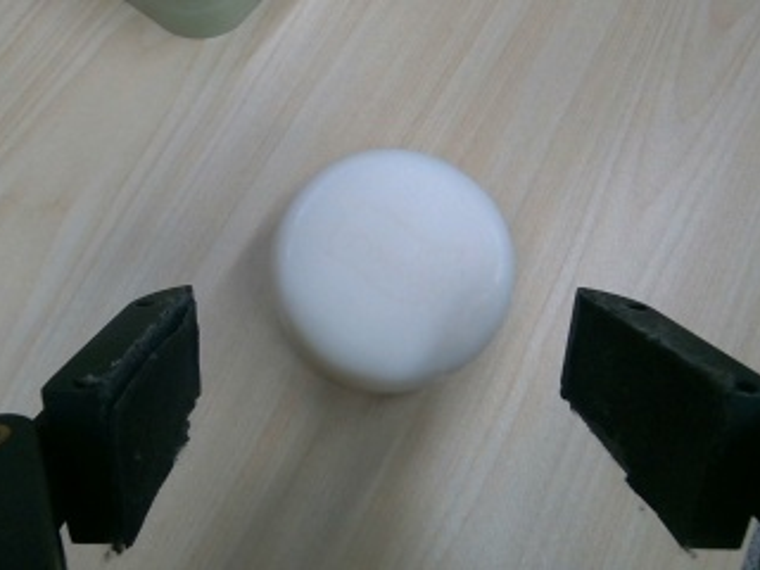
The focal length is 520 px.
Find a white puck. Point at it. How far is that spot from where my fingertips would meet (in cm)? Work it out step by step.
Where the fingertips would meet: pixel (381, 319), depth ≈ 11.4 cm
White puck: pixel (395, 269), depth ≈ 13.0 cm
Forward = object depth - fingertip depth = 13.0 - 11.4 = 1.6 cm
Right of the fingertips ≈ 0.5 cm
Down from the fingertips ≈ -1.1 cm
Straight-line distance = √(forward² + right² + down²) = √(1.6² + 0.5² + (-1.1)²) = 2.0 cm
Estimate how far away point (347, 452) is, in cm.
15.6
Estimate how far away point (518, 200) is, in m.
0.17
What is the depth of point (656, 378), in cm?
7.5
